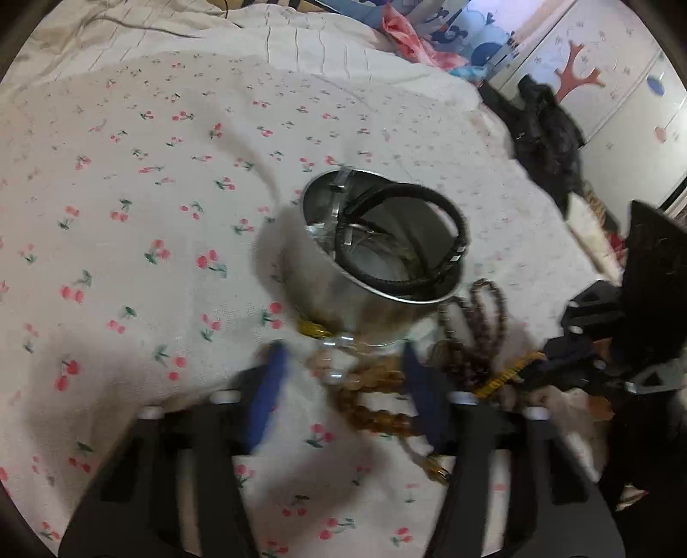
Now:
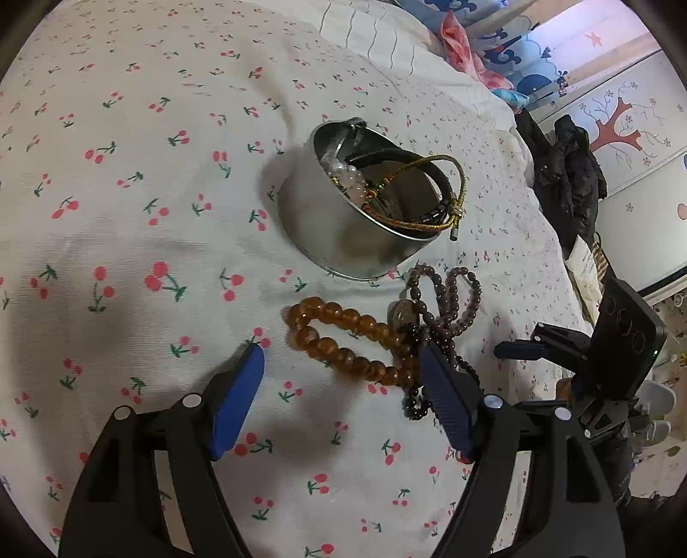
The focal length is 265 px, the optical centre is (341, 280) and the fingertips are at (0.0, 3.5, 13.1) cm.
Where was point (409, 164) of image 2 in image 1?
[411, 197]
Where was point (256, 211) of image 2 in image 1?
[267, 310]
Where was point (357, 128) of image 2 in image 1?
[347, 181]
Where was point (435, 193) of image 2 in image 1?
[447, 229]
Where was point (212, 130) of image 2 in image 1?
[190, 228]
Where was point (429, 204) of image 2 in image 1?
[444, 244]
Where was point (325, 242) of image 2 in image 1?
[346, 318]
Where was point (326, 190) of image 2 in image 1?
[332, 274]
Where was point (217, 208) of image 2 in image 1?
[226, 324]
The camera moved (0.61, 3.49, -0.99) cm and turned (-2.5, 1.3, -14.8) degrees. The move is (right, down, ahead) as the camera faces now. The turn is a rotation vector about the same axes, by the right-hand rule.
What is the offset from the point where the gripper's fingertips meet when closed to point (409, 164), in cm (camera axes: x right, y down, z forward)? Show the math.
In image 1: (411, 197)
Lens distortion: too large to triangulate
Depth ~ 16.8 cm
Right of the camera ~ 4.8 cm
Down from the camera ~ -8.1 cm
From the fingertips = (right, down, depth) - fingertips = (4.8, -8.1, 16.8) - (0.0, 3.5, 13.1) = (4.8, -11.6, 3.7) cm
Is that point where the fingertips would close? no
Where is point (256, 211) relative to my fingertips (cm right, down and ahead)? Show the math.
In image 1: (267, 310)
Lens distortion: small
Corrected for the turn = (267, 310) rotated by (2.5, -1.3, 14.8) degrees = (257, 278)
Parallax in y = 278 - 211 = 67 px
Pixels from centre = 278 - 280 = -2 px
Depth = (focal length * move down - pixels from centre * move ahead) / parallax = (265 * 3.49 - (-2) * (-0.99)) / 67 = (924.85 - 1.98) / 67 = 922.87 / 67 = 13.8 cm
Right of the camera ~ -4.7 cm
Down from the camera ~ -3.8 cm
From the fingertips = (right, down, depth) - fingertips = (-4.7, -3.8, 13.8) - (0.0, 3.5, 13.1) = (-4.7, -7.3, 0.7) cm
Is that point where the fingertips would close? no
